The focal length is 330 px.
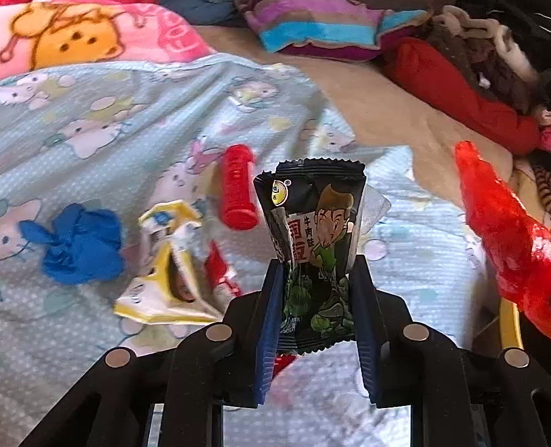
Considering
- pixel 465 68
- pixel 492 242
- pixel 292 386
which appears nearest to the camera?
pixel 492 242

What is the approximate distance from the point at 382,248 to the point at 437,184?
21.9cm

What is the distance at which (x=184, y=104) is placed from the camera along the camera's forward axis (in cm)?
38.9

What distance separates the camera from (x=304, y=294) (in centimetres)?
11.1

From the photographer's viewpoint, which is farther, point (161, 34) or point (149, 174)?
point (161, 34)

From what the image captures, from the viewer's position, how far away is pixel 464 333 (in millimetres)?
296

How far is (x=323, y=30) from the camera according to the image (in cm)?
67.4

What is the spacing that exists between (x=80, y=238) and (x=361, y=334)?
20.9cm

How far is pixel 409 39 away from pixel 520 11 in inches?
18.21

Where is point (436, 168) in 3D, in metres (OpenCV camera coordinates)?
(0.276, -0.092, 0.521)

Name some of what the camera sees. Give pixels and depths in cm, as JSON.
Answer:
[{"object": "striped pillow", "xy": [314, 20], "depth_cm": 65.6}, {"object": "yellow-white wrapper", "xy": [166, 268], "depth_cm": 22.7}, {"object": "blue crumpled glove", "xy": [77, 245], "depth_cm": 21.2}, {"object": "Hello Kitty blanket", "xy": [43, 150], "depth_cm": 27.6}, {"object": "dark green snack wrapper", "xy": [315, 226], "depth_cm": 11.3}, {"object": "red tube", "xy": [237, 187], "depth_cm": 30.6}]

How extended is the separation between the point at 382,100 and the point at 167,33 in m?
0.474

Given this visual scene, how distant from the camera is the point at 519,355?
0.058 m

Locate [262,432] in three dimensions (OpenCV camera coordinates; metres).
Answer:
(-0.012, 0.134, 0.183)

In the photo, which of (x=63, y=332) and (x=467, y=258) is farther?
(x=467, y=258)

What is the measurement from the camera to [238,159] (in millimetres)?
333

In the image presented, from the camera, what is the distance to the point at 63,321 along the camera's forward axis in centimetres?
19.4

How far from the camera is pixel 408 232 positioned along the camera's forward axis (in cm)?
35.7
